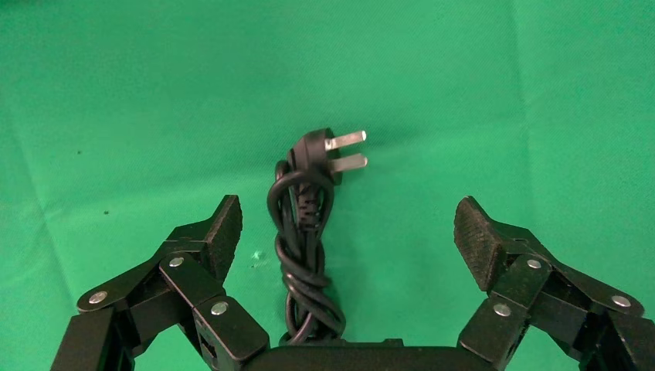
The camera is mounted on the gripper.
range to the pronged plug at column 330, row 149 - 20.4 centimetres.
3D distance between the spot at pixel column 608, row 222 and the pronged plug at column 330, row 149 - 20.1 centimetres.
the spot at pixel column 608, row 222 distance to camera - 23.2 centimetres.
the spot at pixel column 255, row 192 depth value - 23.2 centimetres.
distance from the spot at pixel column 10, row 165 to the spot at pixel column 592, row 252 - 41.1 centimetres.
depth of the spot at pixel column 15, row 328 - 24.9 centimetres.
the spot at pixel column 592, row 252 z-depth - 23.6 centimetres.
